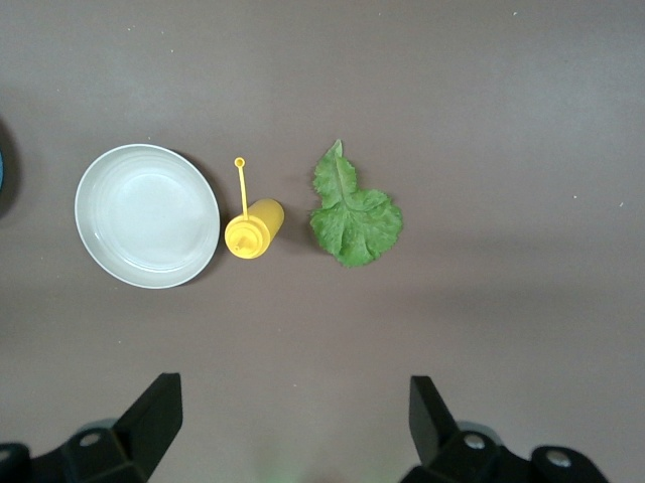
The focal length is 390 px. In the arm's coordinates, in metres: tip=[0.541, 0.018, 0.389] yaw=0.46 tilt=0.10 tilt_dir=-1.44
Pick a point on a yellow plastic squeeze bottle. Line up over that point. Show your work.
Yellow plastic squeeze bottle: pixel (249, 233)
Spot straight below the gripper: (322, 230)
Offset right in the image ≈ -0.070 m
Offset up in the image ≈ 0.020 m
Image right, in the arm's axes = (cos(yaw), sin(yaw)) = (cos(0.46), sin(0.46)) = (0.896, 0.444)
Image up, in the arm's axes = (-sin(yaw), cos(yaw)) = (-0.444, 0.896)
Move = offset right * image right + offset up * image up = -0.070 * (0.896, 0.444) + 0.020 * (-0.444, 0.896) = (-0.072, -0.013) m
Goal = tip + move = (0.541, 0.018) + (-0.072, -0.013) = (0.469, 0.005) m
Length of the move = sqrt((-0.072)^2 + (-0.013)^2) = 0.073 m
Lined up before the move (within 0.02 m)? 0.073 >= 0.02, so no
